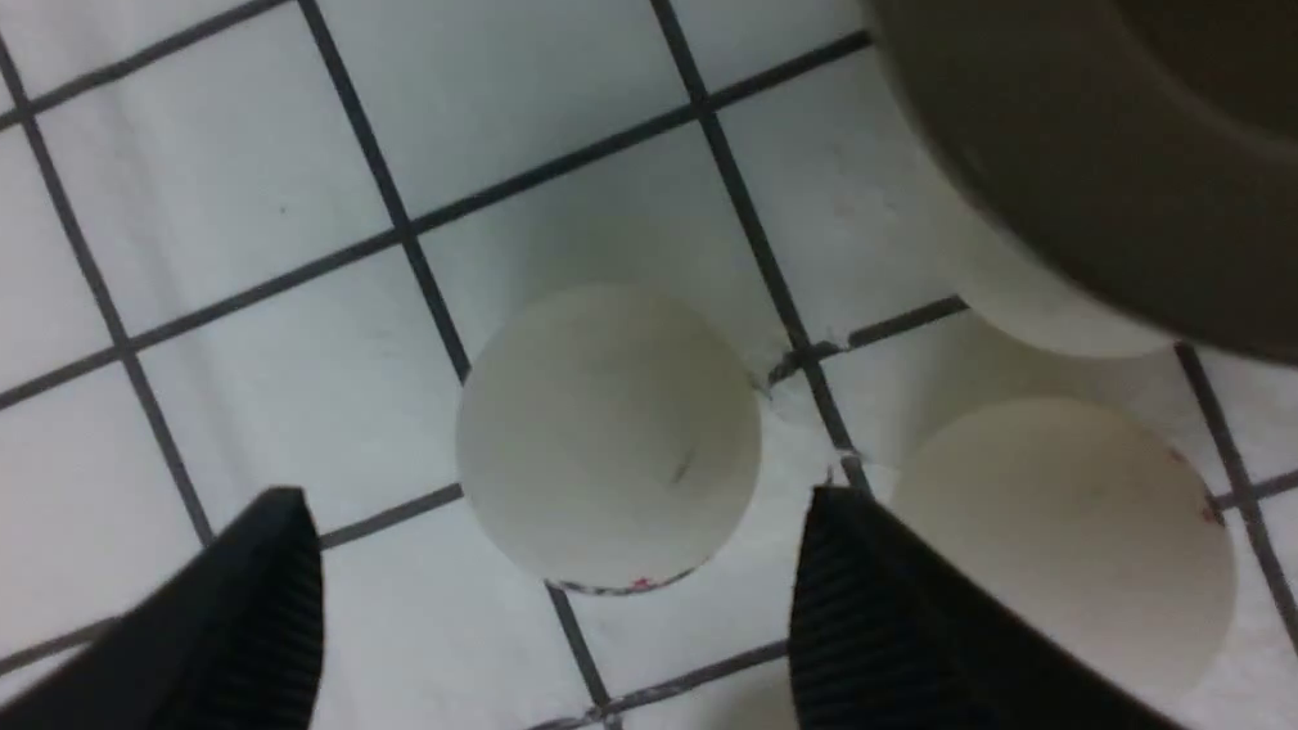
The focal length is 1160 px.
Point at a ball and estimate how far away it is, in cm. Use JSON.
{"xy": [611, 436], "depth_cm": 14.5}
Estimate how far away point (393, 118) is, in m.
0.171
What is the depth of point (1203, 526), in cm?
13.5
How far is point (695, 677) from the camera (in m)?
0.171
